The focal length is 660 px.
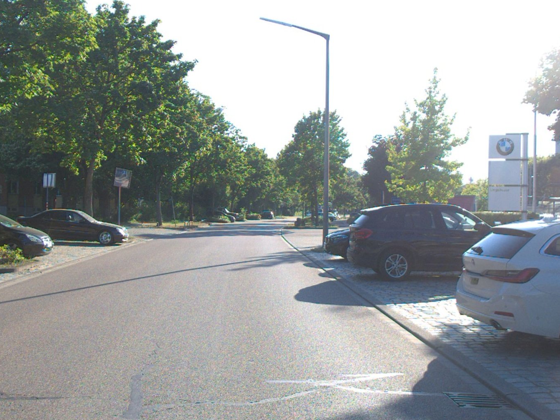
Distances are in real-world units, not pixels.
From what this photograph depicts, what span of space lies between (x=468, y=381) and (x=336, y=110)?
192 feet

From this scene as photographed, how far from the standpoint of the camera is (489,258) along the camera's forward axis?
7.70m

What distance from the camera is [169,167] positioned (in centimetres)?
5557

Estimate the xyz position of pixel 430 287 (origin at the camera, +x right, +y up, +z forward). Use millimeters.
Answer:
(3015, -1492, 13548)

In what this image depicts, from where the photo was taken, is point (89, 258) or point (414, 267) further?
point (89, 258)

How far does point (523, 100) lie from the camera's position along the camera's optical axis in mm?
20746

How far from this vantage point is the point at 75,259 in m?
20.9

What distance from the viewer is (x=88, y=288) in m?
13.4

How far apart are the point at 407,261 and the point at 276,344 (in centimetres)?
784

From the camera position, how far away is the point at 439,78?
4125cm

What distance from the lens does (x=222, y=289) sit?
1288 cm

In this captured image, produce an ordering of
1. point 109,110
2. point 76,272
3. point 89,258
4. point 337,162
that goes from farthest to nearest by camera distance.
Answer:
point 337,162 > point 109,110 > point 89,258 > point 76,272

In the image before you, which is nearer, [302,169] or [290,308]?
[290,308]

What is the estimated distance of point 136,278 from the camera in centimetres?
1492

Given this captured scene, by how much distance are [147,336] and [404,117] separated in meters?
33.6

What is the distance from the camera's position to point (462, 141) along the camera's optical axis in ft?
134

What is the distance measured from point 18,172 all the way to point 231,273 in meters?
45.7

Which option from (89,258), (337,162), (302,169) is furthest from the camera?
(337,162)

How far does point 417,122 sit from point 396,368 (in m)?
35.7

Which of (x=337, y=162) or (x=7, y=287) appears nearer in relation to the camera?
(x=7, y=287)

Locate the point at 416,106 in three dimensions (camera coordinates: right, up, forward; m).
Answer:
(8.34, 6.02, 41.05)

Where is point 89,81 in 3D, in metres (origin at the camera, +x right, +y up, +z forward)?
(-8.73, 5.61, 30.20)

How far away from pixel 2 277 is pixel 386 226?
9.04m
